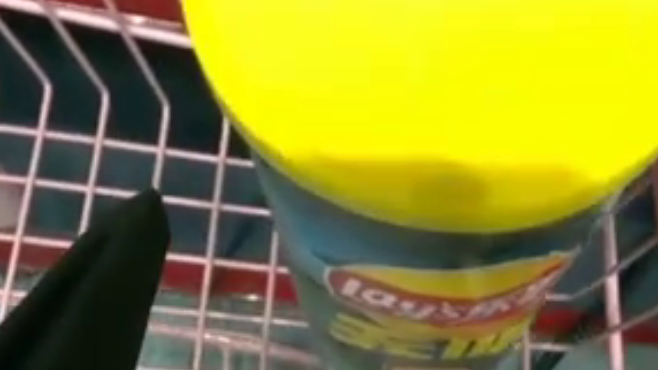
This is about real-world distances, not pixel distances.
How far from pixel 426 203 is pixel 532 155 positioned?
0.044ft

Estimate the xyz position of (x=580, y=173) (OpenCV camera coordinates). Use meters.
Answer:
(0.029, -0.001, 0.086)

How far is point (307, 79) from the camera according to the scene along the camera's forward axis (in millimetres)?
91

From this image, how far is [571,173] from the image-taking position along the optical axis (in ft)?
0.282

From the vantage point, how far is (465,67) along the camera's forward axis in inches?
3.55

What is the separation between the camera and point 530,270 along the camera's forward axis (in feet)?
0.360

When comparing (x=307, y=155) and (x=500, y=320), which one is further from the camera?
(x=500, y=320)

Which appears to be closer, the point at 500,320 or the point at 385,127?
the point at 385,127

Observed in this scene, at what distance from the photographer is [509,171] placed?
8.6cm

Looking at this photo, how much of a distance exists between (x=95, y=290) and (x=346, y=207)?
0.123 feet

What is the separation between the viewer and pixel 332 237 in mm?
104

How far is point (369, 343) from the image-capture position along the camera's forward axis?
6.01 inches

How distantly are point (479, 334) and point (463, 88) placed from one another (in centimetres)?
6.5

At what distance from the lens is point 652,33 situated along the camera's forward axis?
9.0 centimetres

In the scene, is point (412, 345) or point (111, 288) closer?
point (111, 288)

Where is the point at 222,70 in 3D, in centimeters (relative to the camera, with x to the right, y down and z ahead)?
(-1.2, -1.3, 9.3)

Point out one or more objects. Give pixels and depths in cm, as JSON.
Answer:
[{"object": "can", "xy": [442, 311], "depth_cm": 12.3}, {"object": "yellow lid", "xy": [454, 1], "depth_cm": 9.4}]

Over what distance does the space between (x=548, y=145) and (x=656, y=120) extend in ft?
0.044
